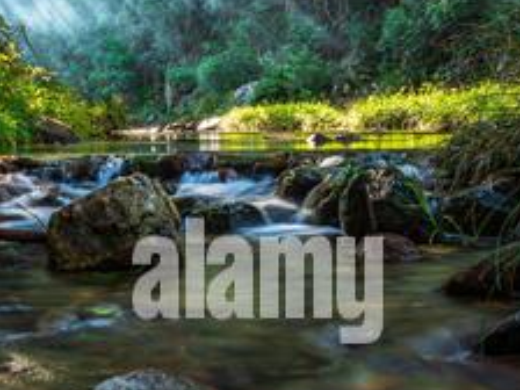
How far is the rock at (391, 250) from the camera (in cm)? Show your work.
Opposite edges: (356, 248), (420, 248)
Physical size ~ 36.8 cm
Apparent size = 420 - 356 = 64 px
Focal length ~ 840 px
Depth = focal length * physical size / apparent size = 840 * 36.8 / 64 = 483.0 cm
